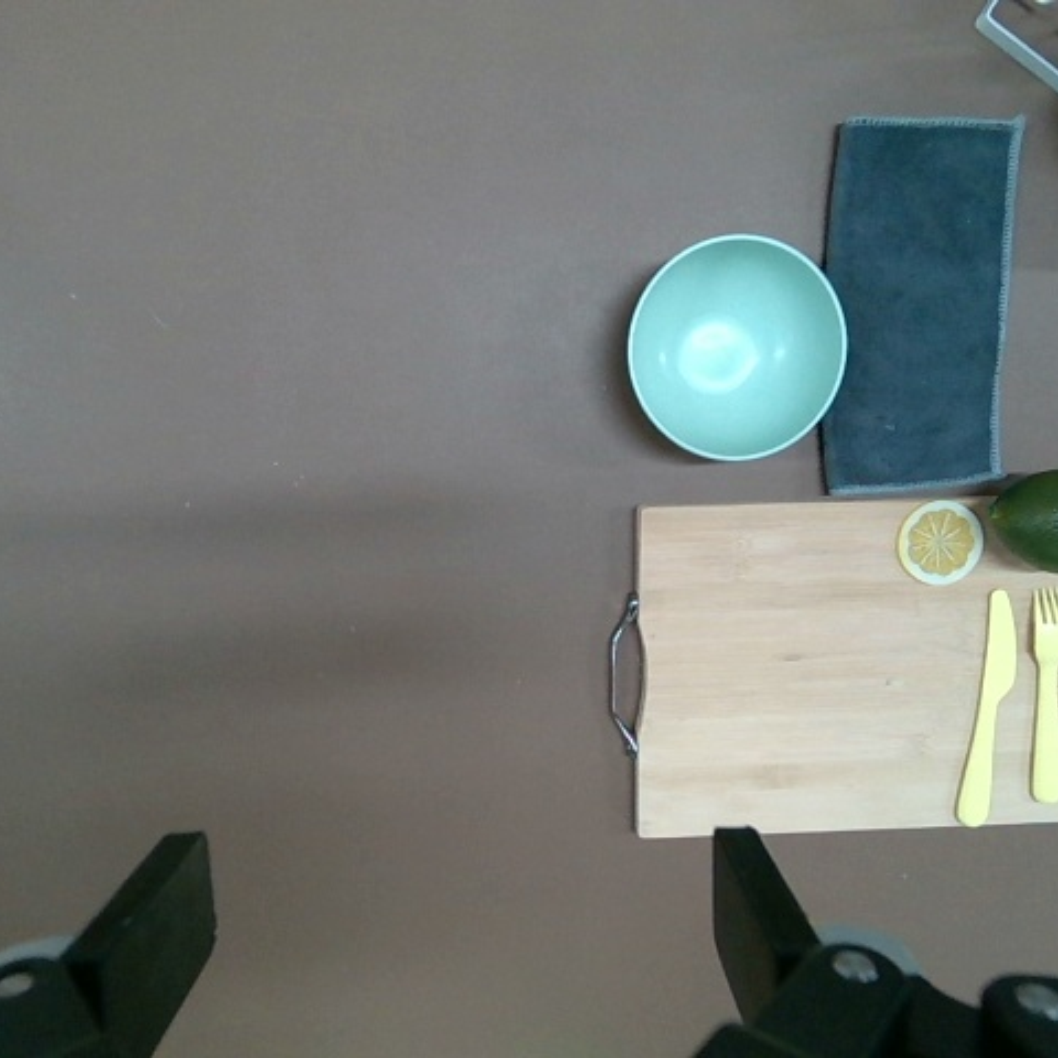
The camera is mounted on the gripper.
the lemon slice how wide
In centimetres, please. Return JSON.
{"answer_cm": 5.8}
